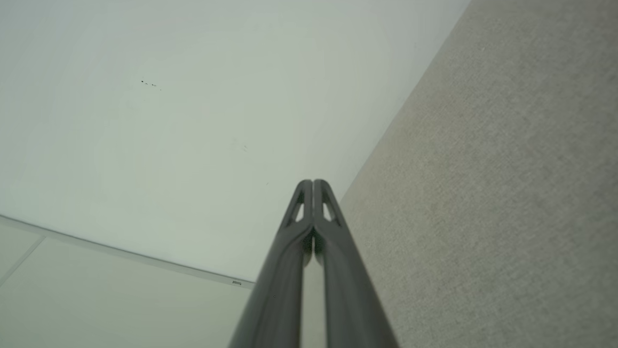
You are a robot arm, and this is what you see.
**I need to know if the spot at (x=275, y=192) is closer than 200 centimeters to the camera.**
yes

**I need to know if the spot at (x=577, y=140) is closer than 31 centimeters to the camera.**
yes

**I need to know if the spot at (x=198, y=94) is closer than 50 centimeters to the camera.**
no

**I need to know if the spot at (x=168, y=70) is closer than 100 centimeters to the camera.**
yes

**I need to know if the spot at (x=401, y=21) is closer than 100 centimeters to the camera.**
yes

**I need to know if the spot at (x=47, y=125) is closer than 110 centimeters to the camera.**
yes

